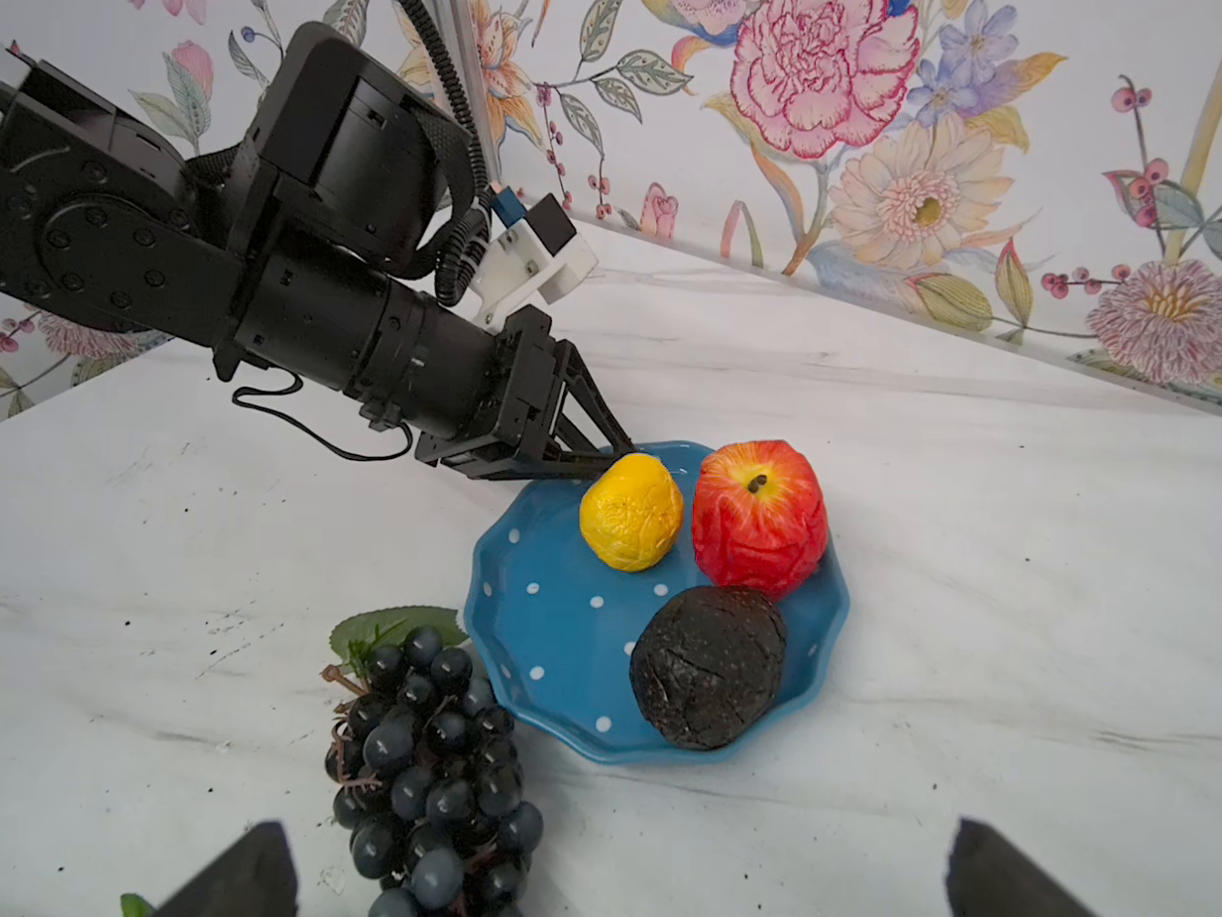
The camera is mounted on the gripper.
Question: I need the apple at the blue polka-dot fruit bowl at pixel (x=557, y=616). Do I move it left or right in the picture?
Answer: left

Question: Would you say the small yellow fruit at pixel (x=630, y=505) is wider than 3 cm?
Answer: yes

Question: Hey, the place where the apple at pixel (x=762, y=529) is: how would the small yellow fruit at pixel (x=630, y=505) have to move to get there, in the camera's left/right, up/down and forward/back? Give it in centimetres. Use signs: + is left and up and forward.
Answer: [-6.0, -1.0, -3.3]

